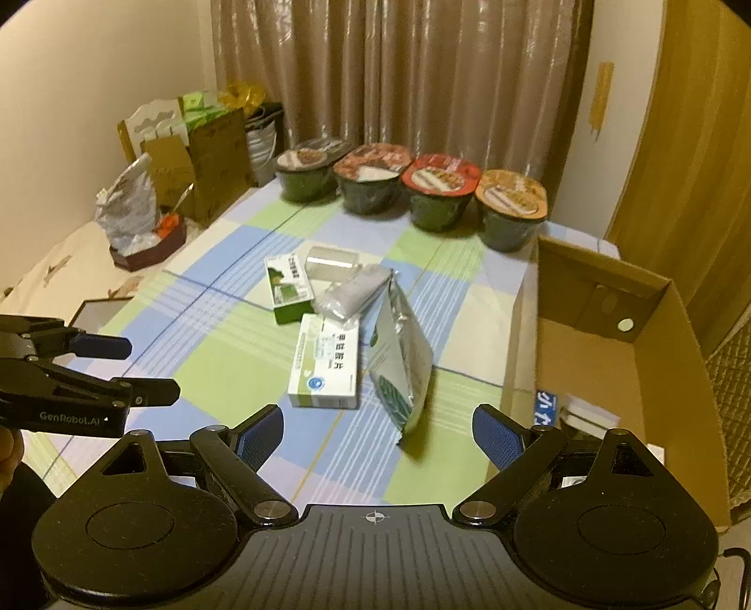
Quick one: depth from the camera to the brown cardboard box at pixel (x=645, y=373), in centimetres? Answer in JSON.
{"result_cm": 37.5}
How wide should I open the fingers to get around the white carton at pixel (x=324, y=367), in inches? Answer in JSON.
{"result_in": 2.8}
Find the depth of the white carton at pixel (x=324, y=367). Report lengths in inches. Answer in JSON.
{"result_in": 15.0}
